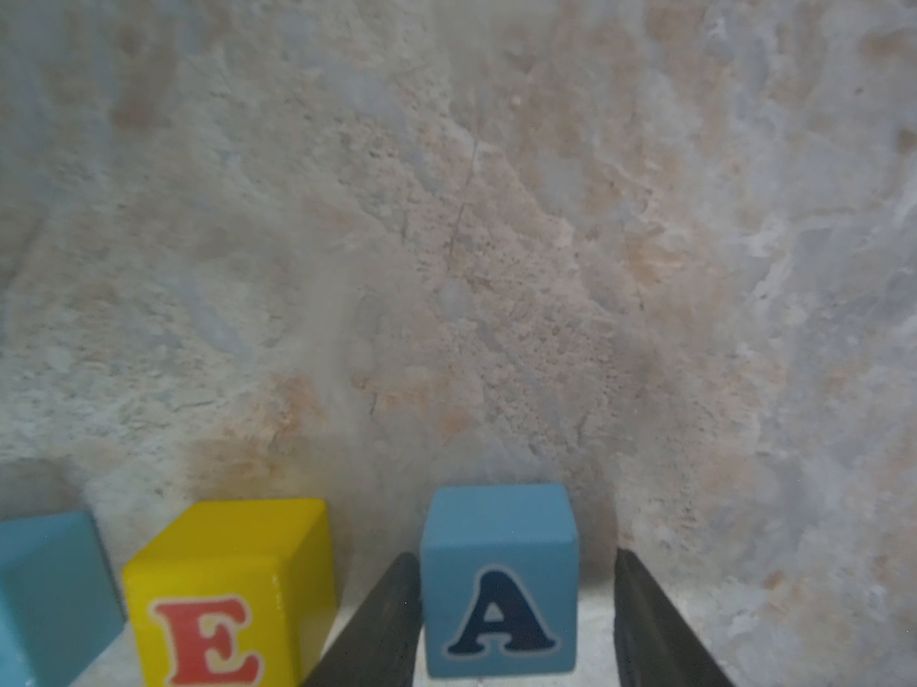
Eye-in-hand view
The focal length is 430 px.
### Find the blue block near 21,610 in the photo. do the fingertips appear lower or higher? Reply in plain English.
In the photo, the fingertips appear higher than the blue block near 21,610.

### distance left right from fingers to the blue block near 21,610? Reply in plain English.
The lateral move that lines the hand up with the blue block near 21,610 is 0.090 meters left.

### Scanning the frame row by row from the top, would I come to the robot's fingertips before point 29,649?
Yes.

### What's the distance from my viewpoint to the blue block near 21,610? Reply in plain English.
The depth of the blue block near 21,610 is 0.077 meters.

